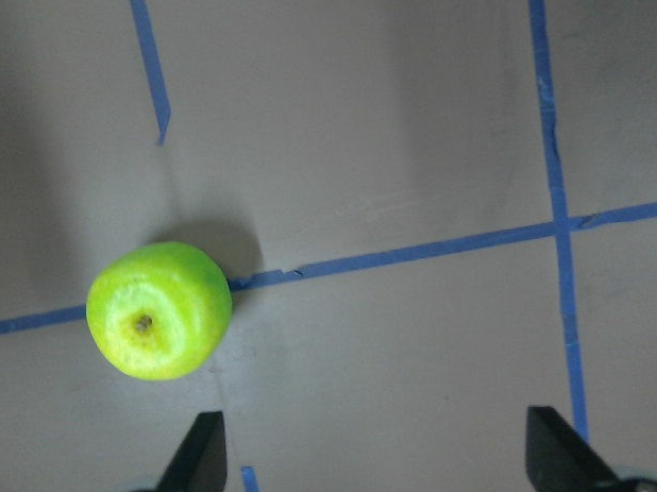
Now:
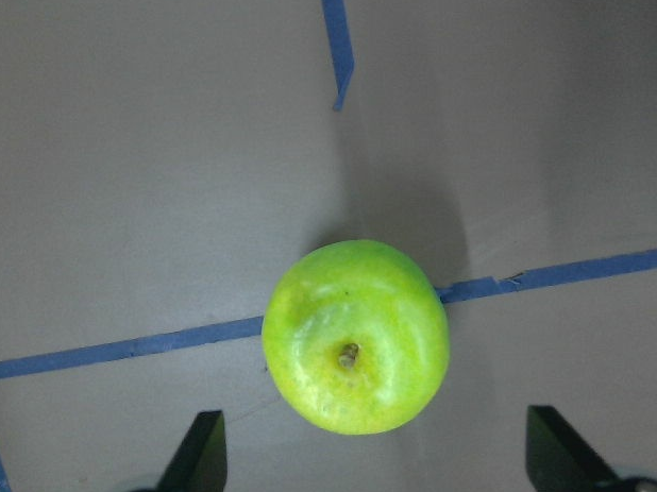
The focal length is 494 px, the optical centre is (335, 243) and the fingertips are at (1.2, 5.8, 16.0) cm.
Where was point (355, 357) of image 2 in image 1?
[147, 325]
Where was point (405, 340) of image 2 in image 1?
[181, 312]
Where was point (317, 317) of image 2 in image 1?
[120, 296]
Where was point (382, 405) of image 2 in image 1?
[166, 358]
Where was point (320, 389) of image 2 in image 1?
[123, 347]
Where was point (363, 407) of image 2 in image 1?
[152, 359]
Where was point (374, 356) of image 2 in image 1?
[160, 324]
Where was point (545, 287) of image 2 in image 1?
[320, 276]
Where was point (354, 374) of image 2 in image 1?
[146, 336]
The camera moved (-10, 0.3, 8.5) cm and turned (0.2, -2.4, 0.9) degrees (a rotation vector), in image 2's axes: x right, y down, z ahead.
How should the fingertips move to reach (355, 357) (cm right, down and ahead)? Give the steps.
In image 1: (147, 325)
Lens distortion: small
Without the rotation = (147, 325) rotated by (-0.2, 2.4, -0.9) degrees = (172, 328)
Shift in x = 172 - 355 = -183 px
Pixels from centre = 172 - 335 = -163 px
Depth = (focal length · move right - pixels from centre · move ahead) / shift = (494 · (-10) - (-163) · 8.5) / (-183) = (-4940 - (-1385.5)) / (-183) = -3554.5 / (-183) = 19.4 cm
Right of the camera = (x - centre x) · depth / focal length = (355 - 335) · 19.4 / 494 = 0.8 cm
Down from the camera = (y - centre y) · depth / focal length = (357 - 243) · 19.4 / 494 = 4.5 cm
From the fingertips = (right, down, depth) - fingertips = (0.8, 4.5, 19.4) - (1.2, 5.8, 16.0) = (-0.4, -1.3, 3.4) cm
Between the fingers? no
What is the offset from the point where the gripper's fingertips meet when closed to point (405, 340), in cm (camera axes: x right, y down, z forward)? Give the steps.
In image 1: (181, 312)
Lens distortion: small
Without the rotation = (181, 312) rotated by (-0.2, 2.4, -0.9) degrees = (204, 315)
Shift in x = 204 - 405 = -201 px
Pixels from centre = 204 - 335 = -131 px
Depth = (focal length · move right - pixels from centre · move ahead) / shift = (494 · (-10) - (-131) · 8.5) / (-201) = (-4940 - (-1113.5)) / (-201) = -3826.5 / (-201) = 19.0 cm
Right of the camera = (x - centre x) · depth / focal length = (405 - 335) · 19.0 / 494 = 2.7 cm
Down from the camera = (y - centre y) · depth / focal length = (340 - 243) · 19.0 / 494 = 3.7 cm
From the fingertips = (right, down, depth) - fingertips = (2.7, 3.7, 19.0) - (1.2, 5.8, 16.0) = (1.5, -2.1, 3.0) cm
Between the fingers? no
